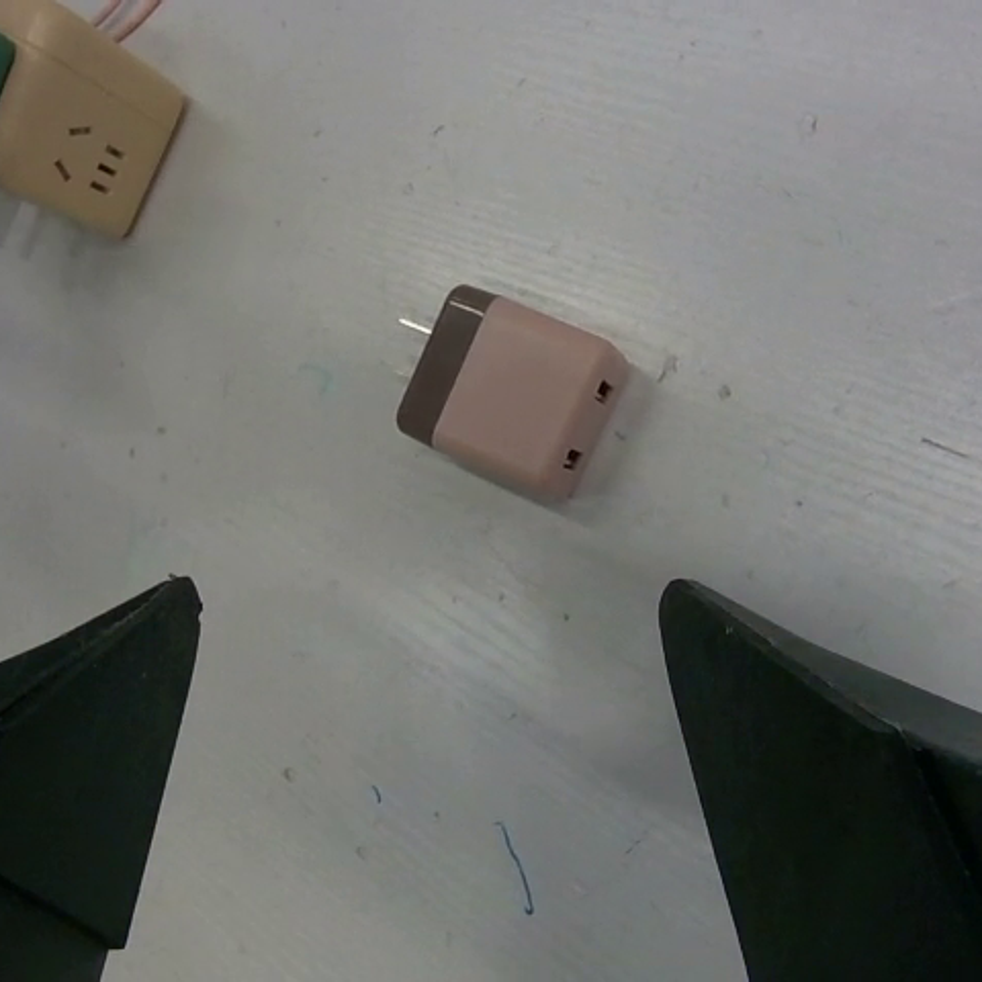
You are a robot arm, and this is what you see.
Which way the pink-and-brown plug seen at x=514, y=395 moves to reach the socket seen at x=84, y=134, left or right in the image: left.
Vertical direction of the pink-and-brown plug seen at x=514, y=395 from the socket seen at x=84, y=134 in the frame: down
